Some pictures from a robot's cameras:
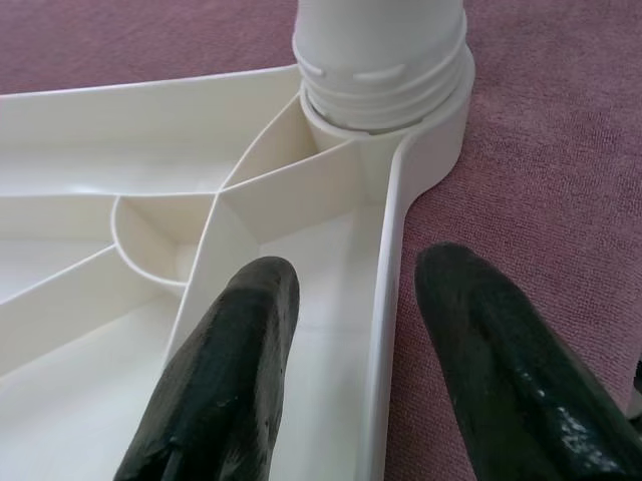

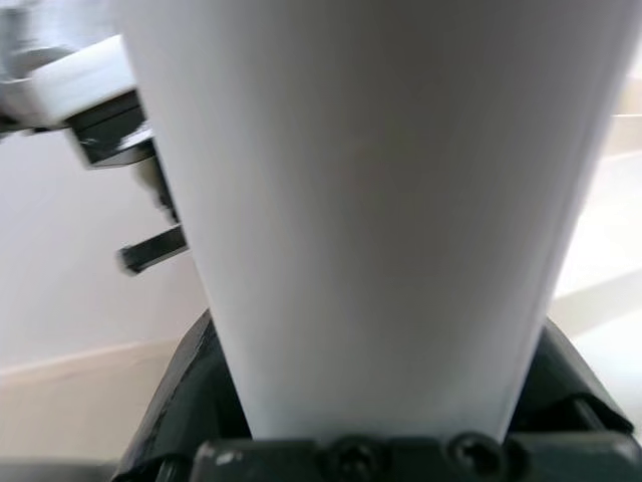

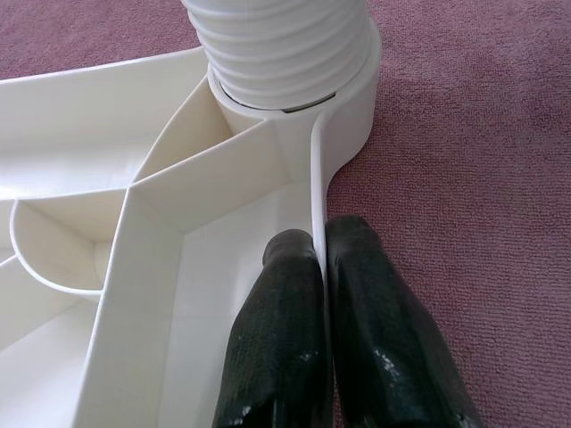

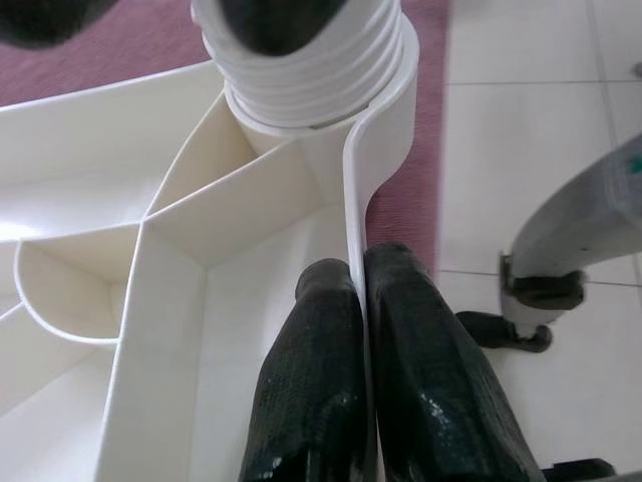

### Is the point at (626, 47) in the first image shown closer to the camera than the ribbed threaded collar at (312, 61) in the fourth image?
Nope.

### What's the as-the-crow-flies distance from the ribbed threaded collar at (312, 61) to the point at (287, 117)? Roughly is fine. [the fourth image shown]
22 mm.

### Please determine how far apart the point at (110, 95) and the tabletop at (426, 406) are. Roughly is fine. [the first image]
177 mm.

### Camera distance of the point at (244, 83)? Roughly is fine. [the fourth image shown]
110 mm.

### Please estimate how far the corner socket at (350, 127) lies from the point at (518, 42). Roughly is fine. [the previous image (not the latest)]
84 mm.

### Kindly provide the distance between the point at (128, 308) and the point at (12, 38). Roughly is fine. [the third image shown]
260 mm.

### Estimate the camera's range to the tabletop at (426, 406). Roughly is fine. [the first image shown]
111 mm.

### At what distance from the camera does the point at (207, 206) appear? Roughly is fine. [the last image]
140 mm.

